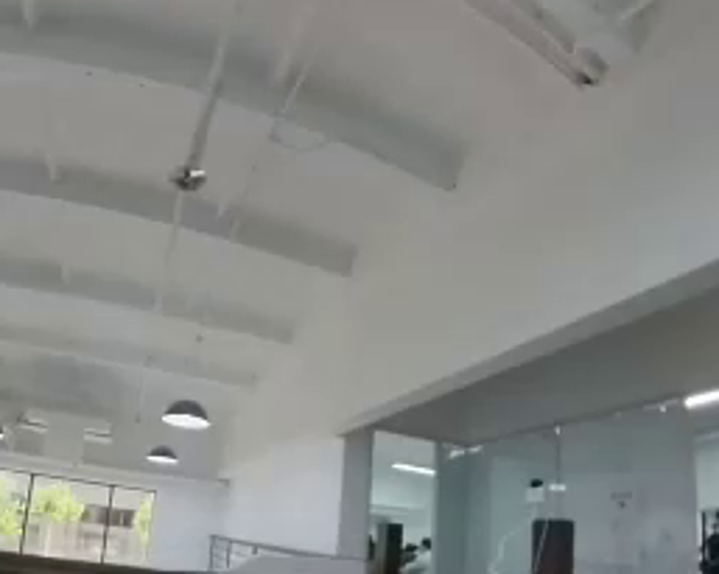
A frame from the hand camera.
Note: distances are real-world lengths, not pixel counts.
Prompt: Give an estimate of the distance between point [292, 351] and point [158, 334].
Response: My estimate is 168 centimetres.

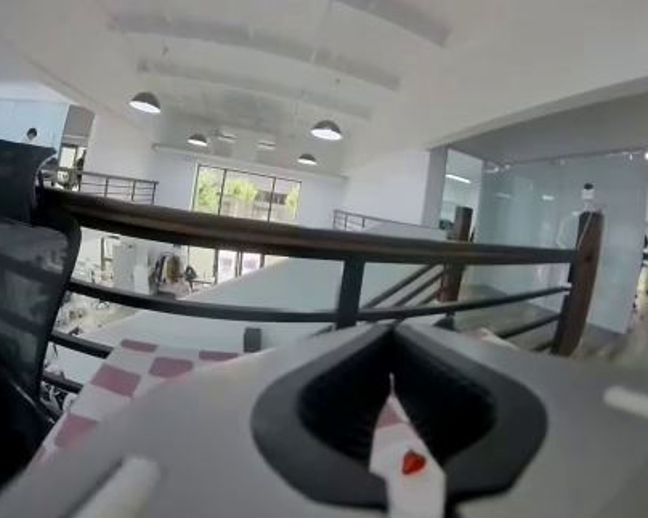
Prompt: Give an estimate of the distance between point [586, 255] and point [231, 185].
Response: My estimate is 632 centimetres.

